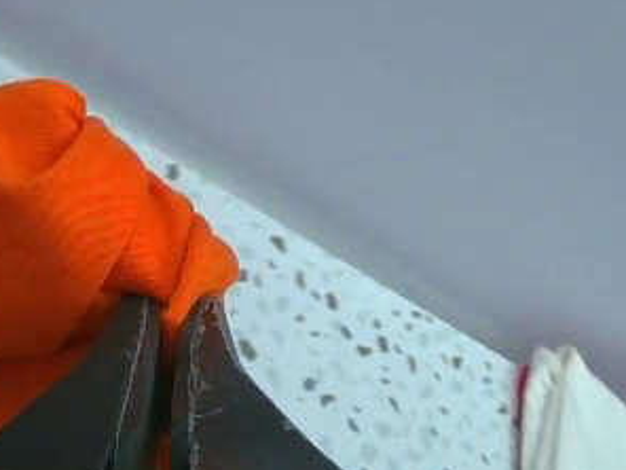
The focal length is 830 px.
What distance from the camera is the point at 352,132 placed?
2.493 feet

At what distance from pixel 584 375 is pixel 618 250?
6.81 inches

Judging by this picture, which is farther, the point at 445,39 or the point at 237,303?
the point at 237,303

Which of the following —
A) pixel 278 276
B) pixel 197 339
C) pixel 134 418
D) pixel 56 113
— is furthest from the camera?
pixel 278 276

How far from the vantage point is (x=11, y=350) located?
13.6 cm

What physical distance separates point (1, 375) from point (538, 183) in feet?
2.336

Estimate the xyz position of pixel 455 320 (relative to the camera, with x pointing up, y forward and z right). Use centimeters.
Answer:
(-9.3, 94.6, 15.5)

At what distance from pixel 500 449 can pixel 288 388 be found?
283 mm

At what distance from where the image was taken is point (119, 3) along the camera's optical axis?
0.664 m

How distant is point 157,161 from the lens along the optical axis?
0.750 m

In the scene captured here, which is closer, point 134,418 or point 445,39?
point 134,418

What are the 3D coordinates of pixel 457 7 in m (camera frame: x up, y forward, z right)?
(0.178, 0.648, 0.112)

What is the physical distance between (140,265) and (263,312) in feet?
2.057

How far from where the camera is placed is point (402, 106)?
0.732m

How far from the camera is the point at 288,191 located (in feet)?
2.716

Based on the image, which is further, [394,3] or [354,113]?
[354,113]

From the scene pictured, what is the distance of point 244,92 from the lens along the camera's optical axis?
73.1 cm

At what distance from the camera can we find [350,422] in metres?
0.770

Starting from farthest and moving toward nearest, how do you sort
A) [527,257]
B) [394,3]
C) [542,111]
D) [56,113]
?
1. [527,257]
2. [542,111]
3. [394,3]
4. [56,113]

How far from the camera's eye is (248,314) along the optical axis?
743 mm

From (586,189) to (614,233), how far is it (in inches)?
2.89

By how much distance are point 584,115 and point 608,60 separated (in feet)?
0.197

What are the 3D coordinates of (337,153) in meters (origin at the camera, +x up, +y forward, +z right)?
(0.078, 0.784, 0.021)
